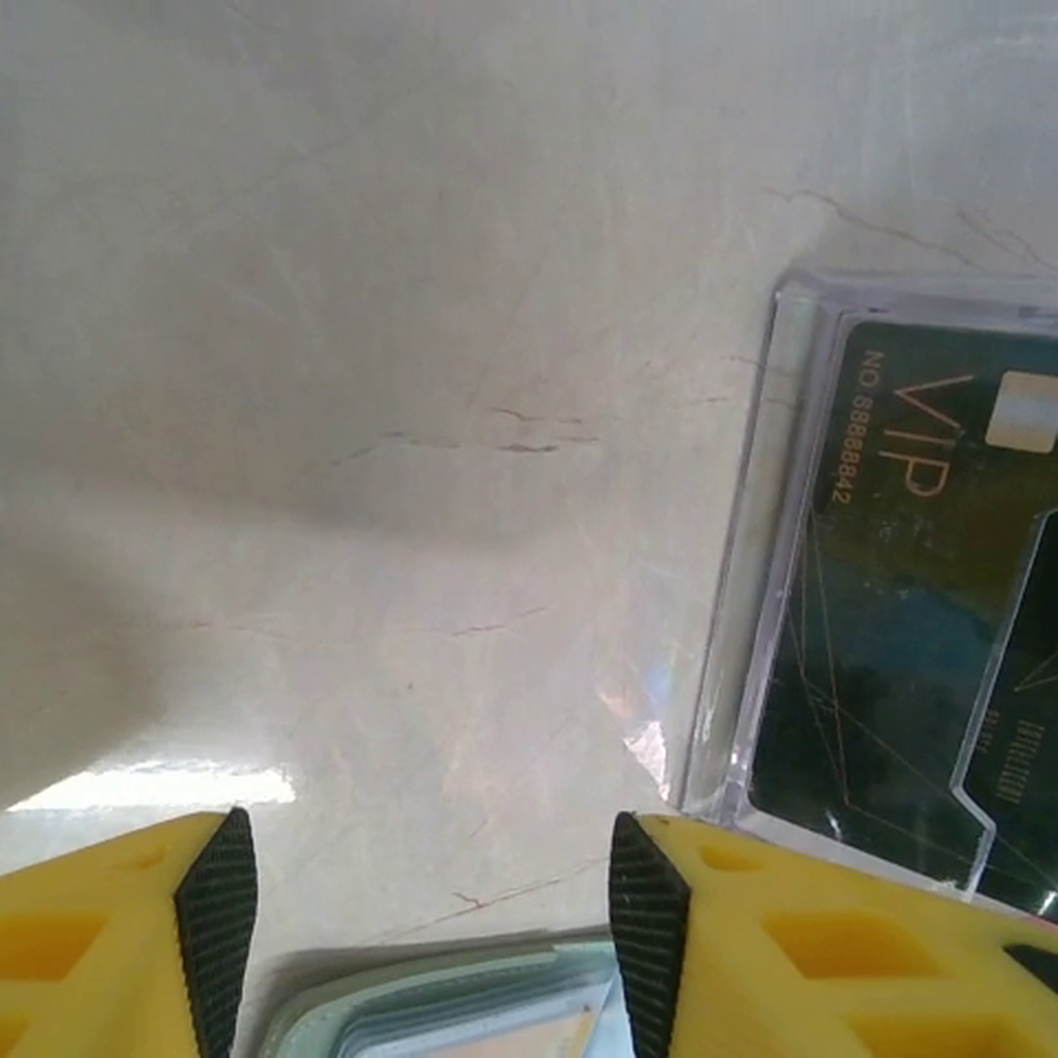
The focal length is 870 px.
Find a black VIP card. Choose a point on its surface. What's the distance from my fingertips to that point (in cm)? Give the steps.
Where the fingertips would meet: pixel (433, 859), depth ≈ 9.3 cm
Black VIP card: pixel (970, 567), depth ≈ 13.5 cm
Forward = object depth − fingertip depth = 13.5 − 9.3 = 4.2 cm
Right of the fingertips ≈ 8.5 cm
Down from the fingertips ≈ -3.0 cm
Straight-line distance = √(forward² + right² + down²) = √(4.2² + 8.5² + (-3.0)²) = 9.9 cm
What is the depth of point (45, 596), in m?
0.092
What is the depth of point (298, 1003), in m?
0.130
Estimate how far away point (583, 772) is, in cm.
15.1
